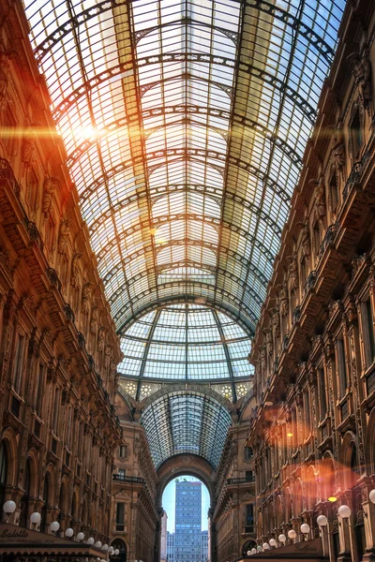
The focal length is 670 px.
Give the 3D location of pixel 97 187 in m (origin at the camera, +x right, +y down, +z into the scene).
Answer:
(-6.43, -6.63, 47.75)

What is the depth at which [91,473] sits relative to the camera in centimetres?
4628

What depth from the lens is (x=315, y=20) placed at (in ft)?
99.9

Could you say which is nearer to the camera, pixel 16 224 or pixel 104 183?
pixel 16 224

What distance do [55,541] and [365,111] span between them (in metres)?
17.5

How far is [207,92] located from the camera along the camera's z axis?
4241 centimetres

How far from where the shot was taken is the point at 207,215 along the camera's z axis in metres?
59.3

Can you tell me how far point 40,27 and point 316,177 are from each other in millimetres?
14407

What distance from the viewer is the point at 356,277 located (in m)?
23.5

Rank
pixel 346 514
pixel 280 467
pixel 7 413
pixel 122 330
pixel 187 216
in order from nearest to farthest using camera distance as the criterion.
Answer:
pixel 346 514 < pixel 7 413 < pixel 280 467 < pixel 187 216 < pixel 122 330

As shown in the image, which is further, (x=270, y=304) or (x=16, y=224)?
(x=270, y=304)

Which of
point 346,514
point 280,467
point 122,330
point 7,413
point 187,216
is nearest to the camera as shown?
point 346,514

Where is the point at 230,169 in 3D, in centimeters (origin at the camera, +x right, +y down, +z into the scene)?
(314, -825, 4944)

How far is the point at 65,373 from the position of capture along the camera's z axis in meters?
36.6

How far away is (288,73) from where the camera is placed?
35.4 m

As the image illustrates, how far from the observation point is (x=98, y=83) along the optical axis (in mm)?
36781

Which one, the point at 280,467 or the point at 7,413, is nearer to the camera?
the point at 7,413

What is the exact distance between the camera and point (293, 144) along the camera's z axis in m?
40.2

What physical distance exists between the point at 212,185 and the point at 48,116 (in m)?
26.4

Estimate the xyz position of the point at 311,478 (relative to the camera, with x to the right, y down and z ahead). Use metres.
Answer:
(5.84, 9.27, 31.56)

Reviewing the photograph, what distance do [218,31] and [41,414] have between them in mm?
21867

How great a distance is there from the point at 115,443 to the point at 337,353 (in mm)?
38082

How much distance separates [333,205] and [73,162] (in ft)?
63.2
